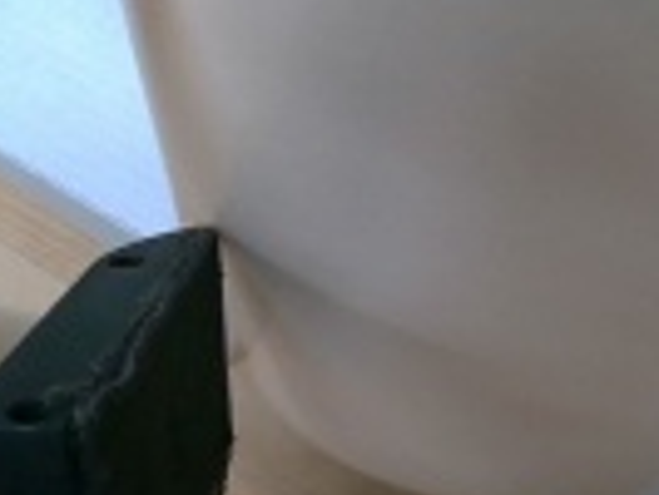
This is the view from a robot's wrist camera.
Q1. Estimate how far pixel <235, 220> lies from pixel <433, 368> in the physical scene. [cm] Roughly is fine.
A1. Looks like 2 cm.

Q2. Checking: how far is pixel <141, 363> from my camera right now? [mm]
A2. I'd say 78 mm.

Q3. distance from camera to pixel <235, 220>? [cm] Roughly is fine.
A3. I'd estimate 10 cm.

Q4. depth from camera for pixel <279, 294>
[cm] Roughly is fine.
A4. Estimated at 10 cm.

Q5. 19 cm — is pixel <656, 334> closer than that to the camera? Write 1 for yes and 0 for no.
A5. 1

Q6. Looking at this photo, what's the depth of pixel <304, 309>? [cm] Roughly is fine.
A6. It's roughly 10 cm from the lens.

